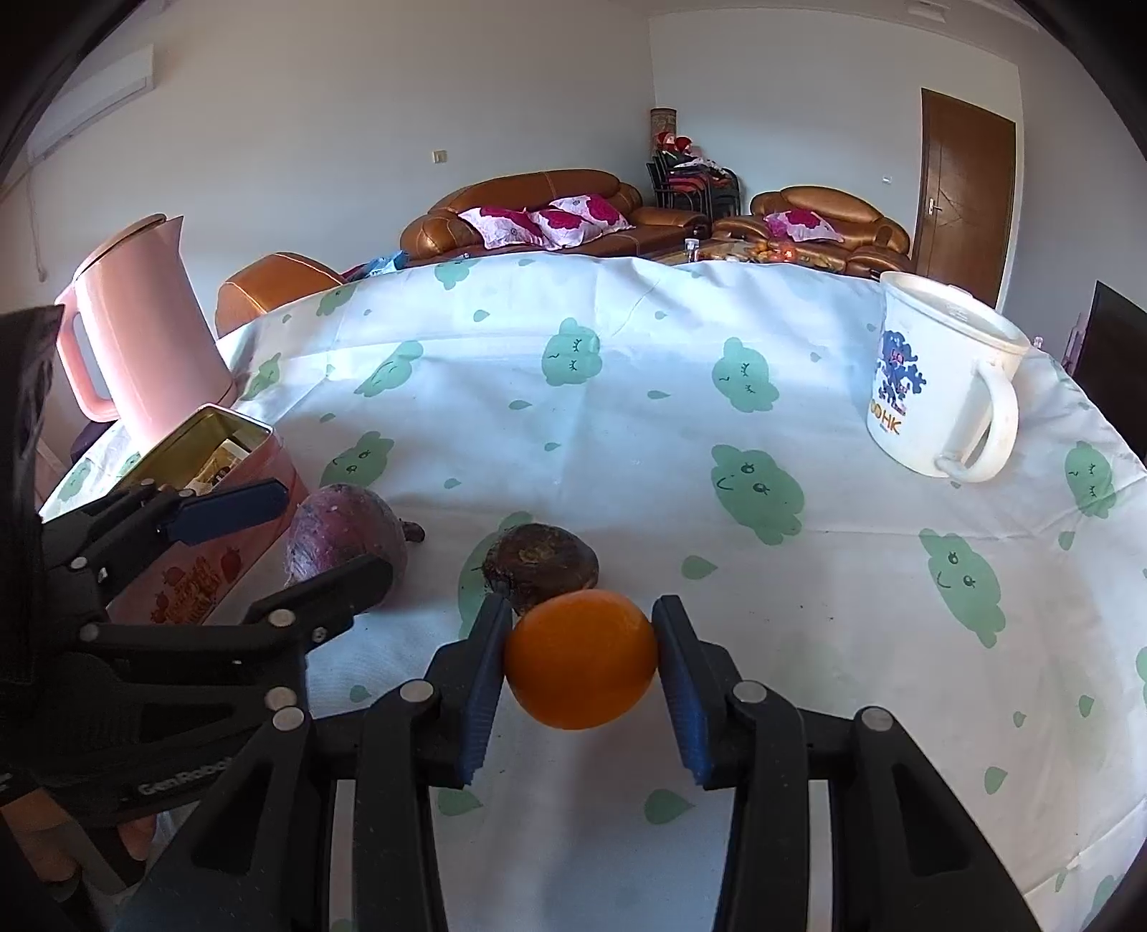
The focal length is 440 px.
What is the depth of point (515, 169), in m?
2.54
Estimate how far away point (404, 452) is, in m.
0.24
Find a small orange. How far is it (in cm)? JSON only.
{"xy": [579, 662], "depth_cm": 9.7}
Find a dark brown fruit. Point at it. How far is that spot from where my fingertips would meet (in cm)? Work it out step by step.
Where the fingertips would meet: pixel (582, 615), depth ≈ 12.9 cm
Dark brown fruit: pixel (531, 564), depth ≈ 14.9 cm
Forward = object depth - fingertip depth = 14.9 - 12.9 = 2.0 cm
Right of the fingertips ≈ -1.7 cm
Down from the fingertips ≈ -1.2 cm
Total distance = √(forward² + right² + down²) = √(2.0² + (-1.7)² + (-1.2)²) = 2.9 cm
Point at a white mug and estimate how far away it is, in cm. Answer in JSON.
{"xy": [933, 416], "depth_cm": 17.3}
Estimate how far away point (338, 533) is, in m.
0.14
